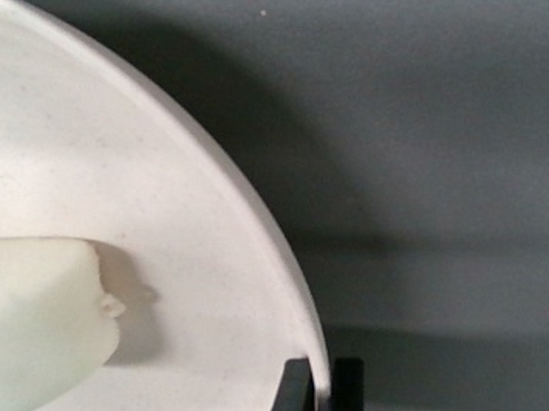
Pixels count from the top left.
In this picture, how far from the camera is the plate at (84, 173), in inches? Leave out the unit.
Answer: 6.2
